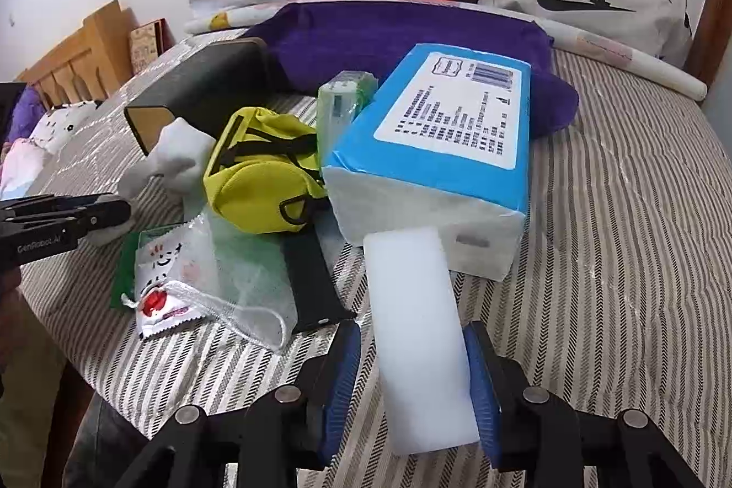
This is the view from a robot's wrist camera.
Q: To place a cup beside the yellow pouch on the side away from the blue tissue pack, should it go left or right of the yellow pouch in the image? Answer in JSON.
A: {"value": "left"}
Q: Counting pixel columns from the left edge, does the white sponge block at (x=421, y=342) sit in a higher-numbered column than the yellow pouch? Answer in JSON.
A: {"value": "yes"}
